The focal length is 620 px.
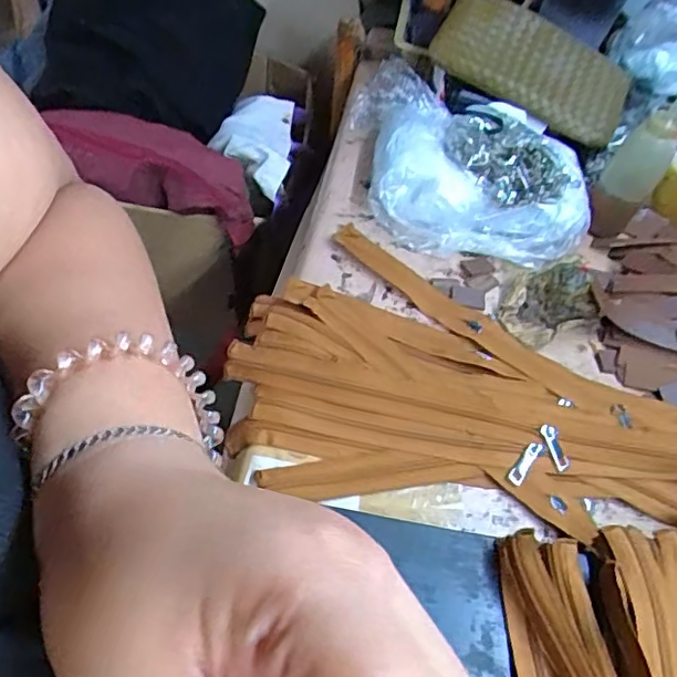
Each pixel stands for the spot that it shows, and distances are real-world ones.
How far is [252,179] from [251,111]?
0.148 metres

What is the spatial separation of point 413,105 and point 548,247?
19.2cm

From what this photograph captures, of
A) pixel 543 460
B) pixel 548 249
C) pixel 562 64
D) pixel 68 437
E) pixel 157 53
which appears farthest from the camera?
pixel 157 53

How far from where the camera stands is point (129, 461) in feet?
0.560

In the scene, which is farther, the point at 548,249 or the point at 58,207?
the point at 548,249

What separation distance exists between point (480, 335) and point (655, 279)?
0.181 m

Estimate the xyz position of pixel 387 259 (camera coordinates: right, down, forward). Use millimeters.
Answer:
(44, -71, 553)

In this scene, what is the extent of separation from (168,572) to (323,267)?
43.1cm

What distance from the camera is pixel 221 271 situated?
74.9 centimetres

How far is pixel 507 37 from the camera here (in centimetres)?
64.8

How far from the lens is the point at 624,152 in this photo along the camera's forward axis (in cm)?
58.4

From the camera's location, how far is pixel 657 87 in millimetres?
689

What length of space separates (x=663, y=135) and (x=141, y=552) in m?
0.585

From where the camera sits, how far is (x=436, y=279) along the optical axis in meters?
0.555

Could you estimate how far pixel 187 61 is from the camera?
0.783 meters

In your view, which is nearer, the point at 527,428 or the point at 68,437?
the point at 68,437

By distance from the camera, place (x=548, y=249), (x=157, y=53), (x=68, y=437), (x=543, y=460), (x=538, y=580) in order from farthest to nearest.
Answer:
(x=157, y=53), (x=548, y=249), (x=543, y=460), (x=538, y=580), (x=68, y=437)

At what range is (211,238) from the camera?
709 millimetres

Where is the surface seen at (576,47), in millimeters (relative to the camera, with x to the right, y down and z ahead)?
(258, -315, 666)

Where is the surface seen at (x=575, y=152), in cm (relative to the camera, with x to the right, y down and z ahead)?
(24.9, -19.5, 64.6)

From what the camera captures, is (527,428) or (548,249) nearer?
(527,428)

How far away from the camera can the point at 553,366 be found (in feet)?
1.674

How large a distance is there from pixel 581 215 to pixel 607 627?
0.371 meters
